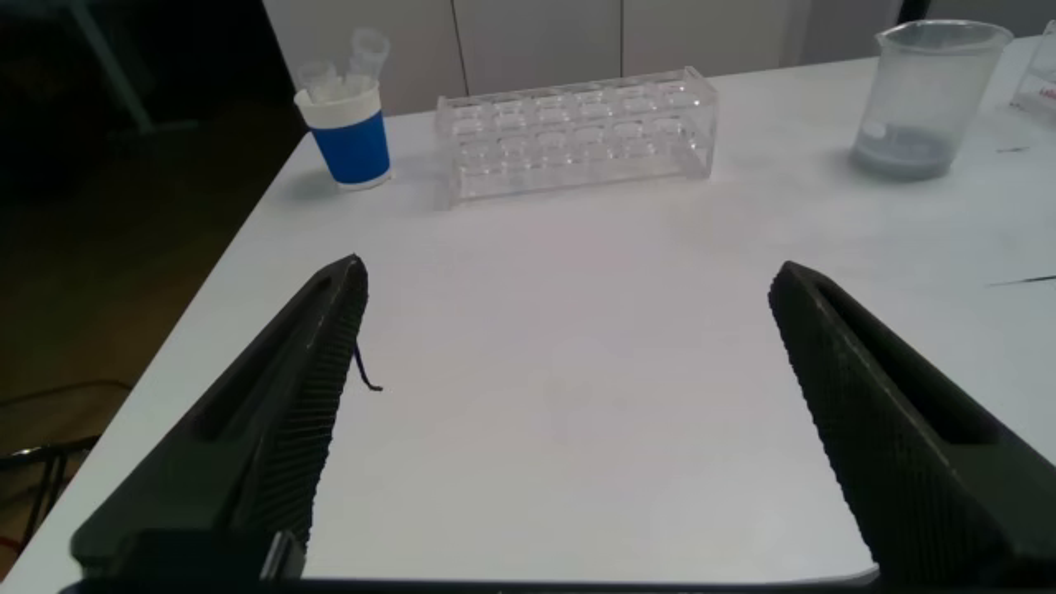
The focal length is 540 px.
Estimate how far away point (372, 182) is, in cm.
52.8
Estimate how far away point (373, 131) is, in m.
0.501
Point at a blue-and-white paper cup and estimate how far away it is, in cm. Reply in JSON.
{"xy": [342, 121], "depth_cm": 48.0}
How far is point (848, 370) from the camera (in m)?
0.087
